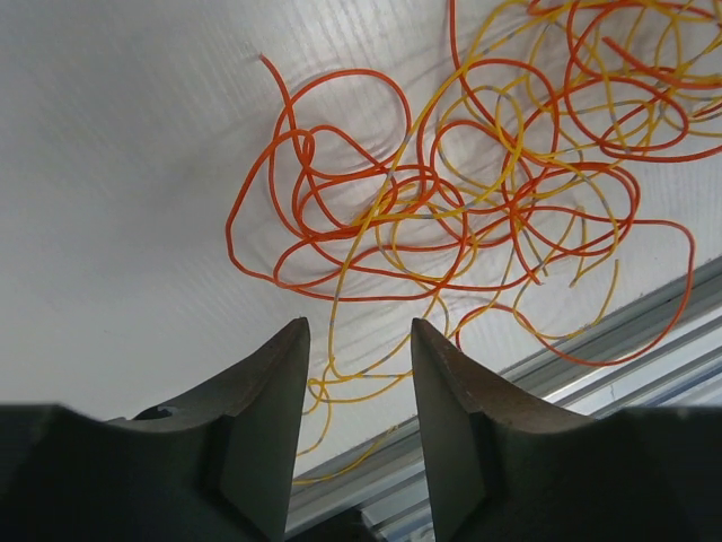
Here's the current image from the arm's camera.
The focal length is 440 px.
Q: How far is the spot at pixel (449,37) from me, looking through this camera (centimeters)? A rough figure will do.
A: ~16 centimeters.
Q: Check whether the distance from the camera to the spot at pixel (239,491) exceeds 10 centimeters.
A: Nope.
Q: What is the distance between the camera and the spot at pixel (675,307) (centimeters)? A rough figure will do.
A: ~27 centimeters.
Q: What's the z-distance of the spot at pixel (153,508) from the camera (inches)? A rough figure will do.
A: ~2 inches.
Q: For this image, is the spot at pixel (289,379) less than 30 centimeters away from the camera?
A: Yep.
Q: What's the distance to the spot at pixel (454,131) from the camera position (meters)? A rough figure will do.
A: ~0.18 meters.
